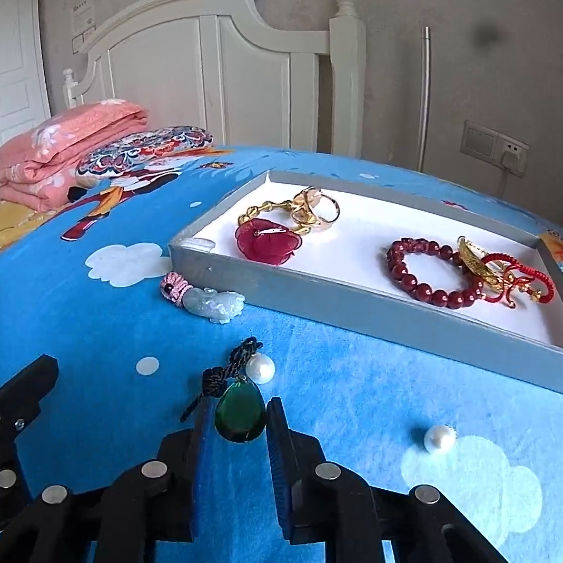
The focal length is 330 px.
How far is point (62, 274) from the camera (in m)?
0.242
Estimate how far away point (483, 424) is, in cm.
12.1
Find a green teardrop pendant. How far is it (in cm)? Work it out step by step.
Location: (240, 413)
Edges: (224, 437), (259, 390)
Size in pixels = sqrt((259 - 224)^2 + (437 - 390)^2) = 59 px
True size: about 2.3 cm
Depth = focal length * true size / size in pixels = 330 * 2.3 / 59 = 12.9 cm
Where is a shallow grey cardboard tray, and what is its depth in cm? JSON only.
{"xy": [410, 322], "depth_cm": 14.9}
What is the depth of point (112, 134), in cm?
94.8
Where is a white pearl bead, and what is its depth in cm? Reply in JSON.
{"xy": [439, 438], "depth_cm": 11.2}
